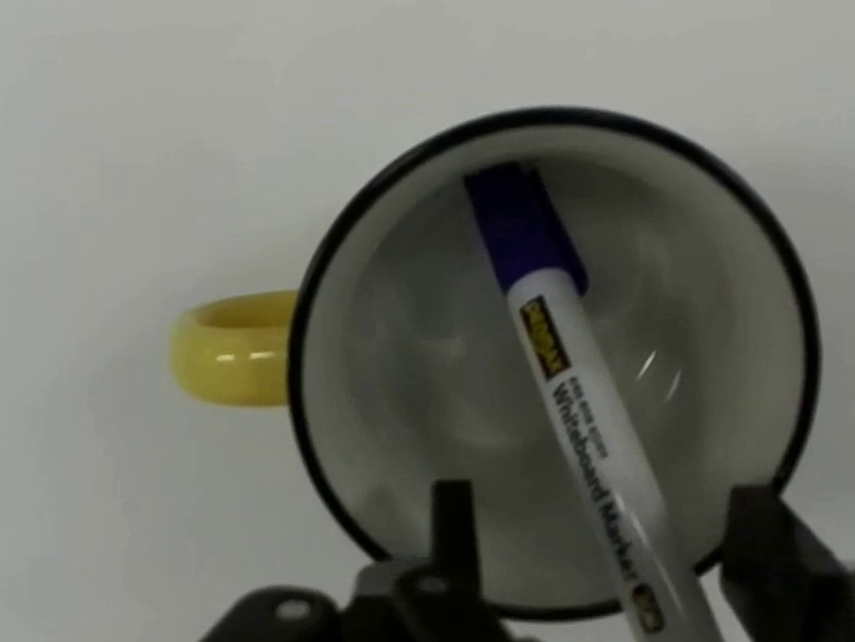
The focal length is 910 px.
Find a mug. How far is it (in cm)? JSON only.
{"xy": [378, 348], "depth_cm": 22.6}
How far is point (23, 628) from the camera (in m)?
0.281
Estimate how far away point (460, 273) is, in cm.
23.6
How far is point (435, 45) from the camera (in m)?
0.226
